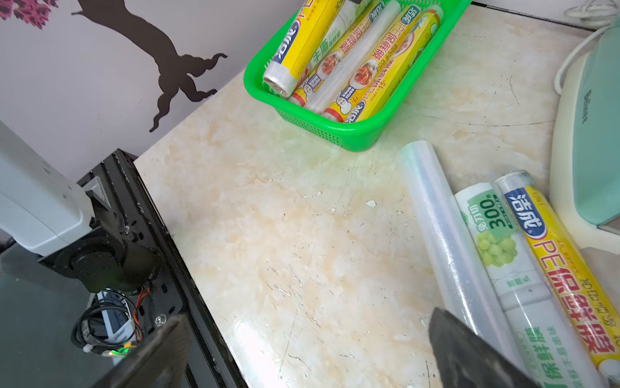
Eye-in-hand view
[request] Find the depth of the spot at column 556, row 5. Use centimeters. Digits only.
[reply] 43.0
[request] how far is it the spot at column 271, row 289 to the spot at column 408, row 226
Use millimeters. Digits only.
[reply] 200
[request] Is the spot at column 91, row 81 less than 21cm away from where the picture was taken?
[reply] No.
